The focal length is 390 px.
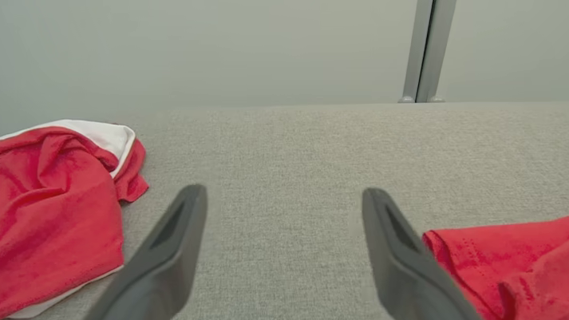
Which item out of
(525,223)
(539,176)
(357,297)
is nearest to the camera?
(357,297)

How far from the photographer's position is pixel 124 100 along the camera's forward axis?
2.793ft

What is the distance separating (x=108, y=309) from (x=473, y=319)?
0.07 meters

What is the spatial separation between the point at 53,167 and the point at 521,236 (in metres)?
0.34

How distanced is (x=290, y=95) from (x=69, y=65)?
1.542 ft

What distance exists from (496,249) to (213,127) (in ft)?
1.01

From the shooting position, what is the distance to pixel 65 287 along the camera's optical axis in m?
0.23

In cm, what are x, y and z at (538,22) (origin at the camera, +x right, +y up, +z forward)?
(51.7, 28.0, 81.1)

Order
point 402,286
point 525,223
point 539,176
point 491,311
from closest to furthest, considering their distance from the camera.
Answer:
point 402,286 < point 491,311 < point 525,223 < point 539,176

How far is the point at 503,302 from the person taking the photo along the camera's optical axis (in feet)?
0.64

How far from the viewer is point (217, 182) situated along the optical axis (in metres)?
0.34

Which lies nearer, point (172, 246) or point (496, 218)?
point (172, 246)

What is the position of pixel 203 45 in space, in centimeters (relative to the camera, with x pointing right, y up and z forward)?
(-16.7, 23.4, 80.7)

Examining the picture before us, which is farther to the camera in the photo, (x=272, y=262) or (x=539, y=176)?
(x=539, y=176)

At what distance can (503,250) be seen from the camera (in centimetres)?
24.7

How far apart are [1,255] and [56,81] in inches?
28.31

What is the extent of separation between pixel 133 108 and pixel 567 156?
783mm

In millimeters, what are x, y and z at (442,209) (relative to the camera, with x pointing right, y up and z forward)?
(122, -38, 302)

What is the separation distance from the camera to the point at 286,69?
84.1 cm

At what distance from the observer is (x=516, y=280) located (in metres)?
0.19

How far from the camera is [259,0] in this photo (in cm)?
77.1

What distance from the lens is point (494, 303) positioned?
0.694ft

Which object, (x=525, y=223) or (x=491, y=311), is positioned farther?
(x=525, y=223)
